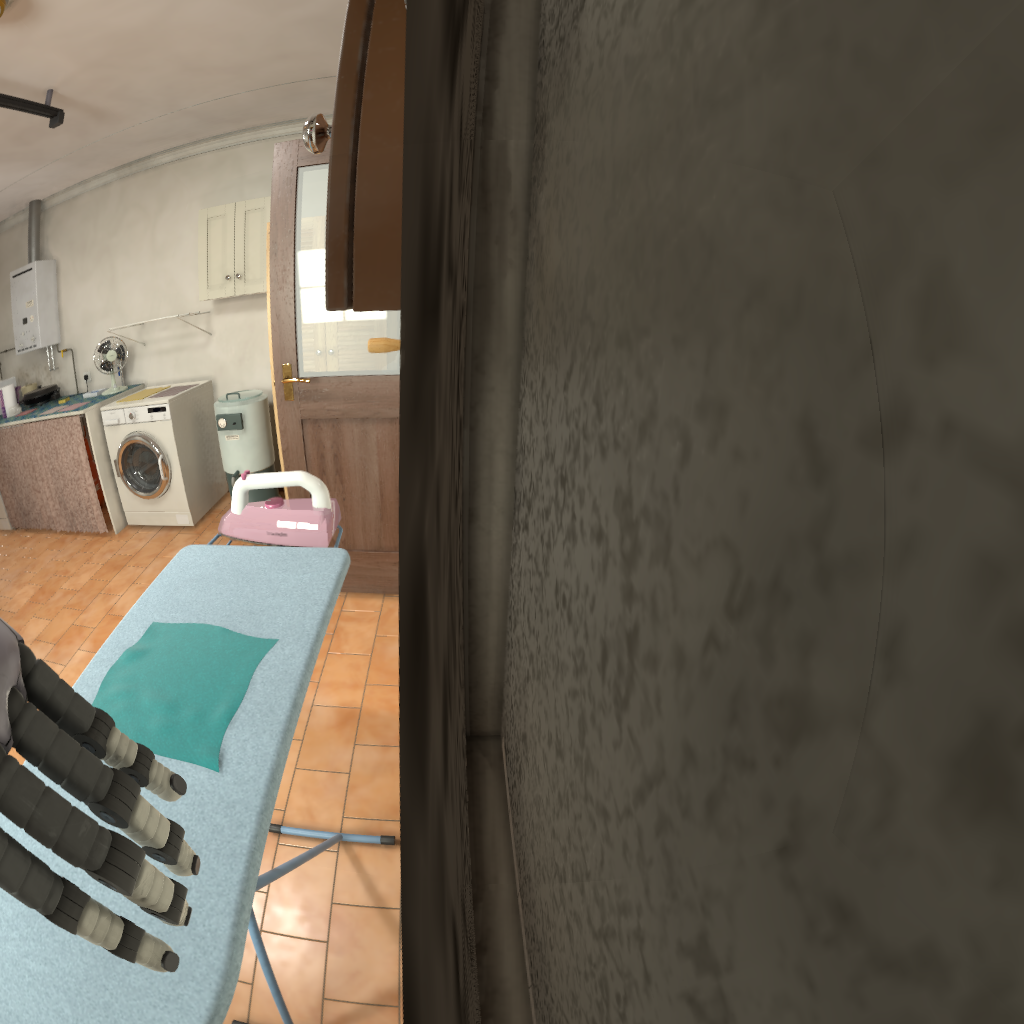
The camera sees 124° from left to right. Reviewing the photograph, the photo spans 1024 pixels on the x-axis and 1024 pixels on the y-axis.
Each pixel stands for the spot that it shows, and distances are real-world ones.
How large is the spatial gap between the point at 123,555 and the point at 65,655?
932mm

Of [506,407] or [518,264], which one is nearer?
[518,264]

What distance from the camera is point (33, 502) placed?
7.231 ft

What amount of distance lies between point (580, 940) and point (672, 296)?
624 millimetres

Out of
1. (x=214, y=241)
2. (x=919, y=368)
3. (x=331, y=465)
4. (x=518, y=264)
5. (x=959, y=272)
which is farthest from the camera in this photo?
(x=214, y=241)

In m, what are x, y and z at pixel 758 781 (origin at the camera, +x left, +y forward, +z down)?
(-0.102, 0.155, 0.111)

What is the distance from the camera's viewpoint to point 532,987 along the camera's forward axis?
0.67 m

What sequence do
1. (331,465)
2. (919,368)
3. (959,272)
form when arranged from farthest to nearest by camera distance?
(331,465)
(919,368)
(959,272)

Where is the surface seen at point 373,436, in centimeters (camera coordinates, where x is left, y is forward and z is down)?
(55.6, 183.2, -30.3)

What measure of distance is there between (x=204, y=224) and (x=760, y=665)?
3.29m

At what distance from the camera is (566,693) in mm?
522

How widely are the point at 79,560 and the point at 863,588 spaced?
3.48m

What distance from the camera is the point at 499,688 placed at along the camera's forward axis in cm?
137.6

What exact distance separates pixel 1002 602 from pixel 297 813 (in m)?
1.57

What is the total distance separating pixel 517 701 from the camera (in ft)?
3.32

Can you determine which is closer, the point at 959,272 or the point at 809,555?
the point at 959,272

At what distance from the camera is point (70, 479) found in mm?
2168

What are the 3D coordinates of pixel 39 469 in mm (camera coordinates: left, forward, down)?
(3240, 2087, -291)

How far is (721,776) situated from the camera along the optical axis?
18.4cm

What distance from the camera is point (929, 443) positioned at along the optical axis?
0.09 metres

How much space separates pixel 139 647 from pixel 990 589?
0.84 meters

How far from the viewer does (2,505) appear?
2159 mm

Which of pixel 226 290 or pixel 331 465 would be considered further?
pixel 226 290
